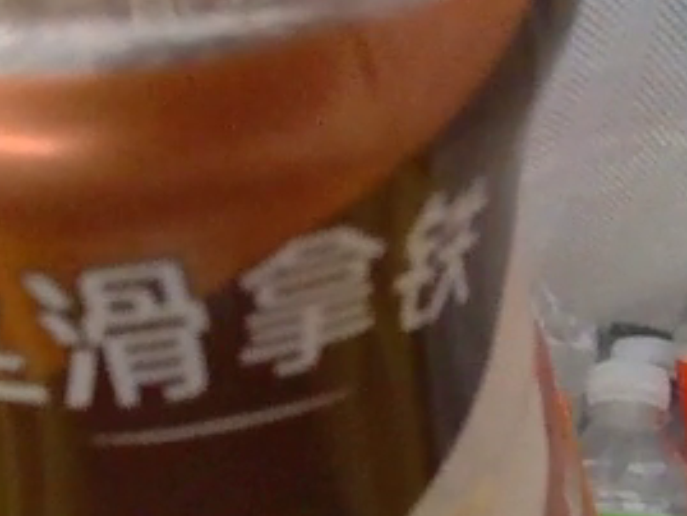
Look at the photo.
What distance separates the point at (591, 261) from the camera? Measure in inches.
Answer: 16.1
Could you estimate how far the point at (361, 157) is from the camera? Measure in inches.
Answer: 2.0
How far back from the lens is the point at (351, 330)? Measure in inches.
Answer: 2.1
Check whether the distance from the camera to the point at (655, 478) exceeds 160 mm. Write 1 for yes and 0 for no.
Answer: 1
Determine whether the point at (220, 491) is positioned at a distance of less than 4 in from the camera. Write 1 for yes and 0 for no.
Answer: 1
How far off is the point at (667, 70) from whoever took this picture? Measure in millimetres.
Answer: 332
